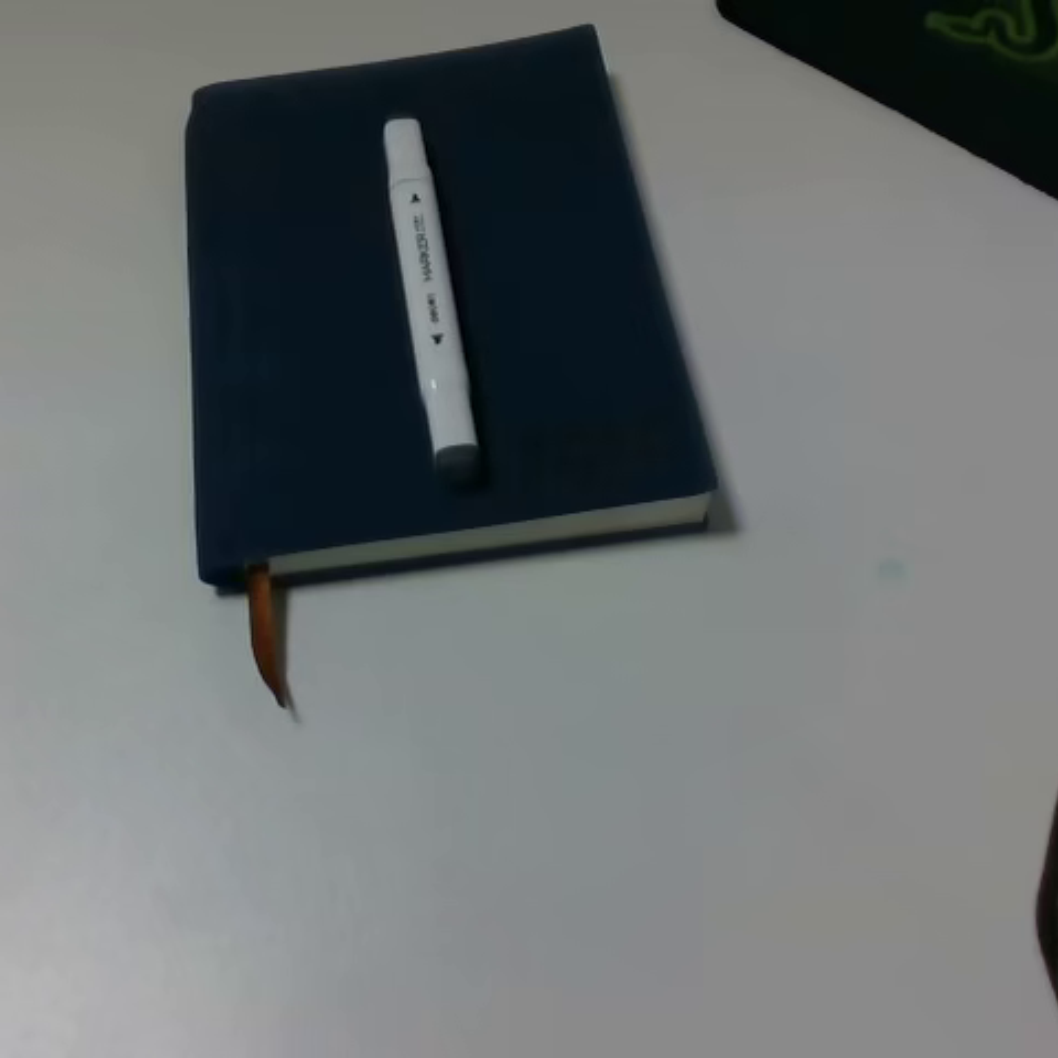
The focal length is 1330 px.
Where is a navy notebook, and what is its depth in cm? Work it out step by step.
Location: (316, 474)
Edge pixels: (193, 341), (657, 274)
Size in the image = sqrt((657 - 193)^2 + (341 - 274)^2) = 469 px
Physical size ≈ 15.4 cm
Distance from the camera = focal length * physical size / size in the image = 1330 * 15.4 / 469 = 43.7 cm
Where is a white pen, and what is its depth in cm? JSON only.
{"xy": [437, 351], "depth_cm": 40.9}
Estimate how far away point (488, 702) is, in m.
0.379
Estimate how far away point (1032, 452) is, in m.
0.417
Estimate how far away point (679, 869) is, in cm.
35.1
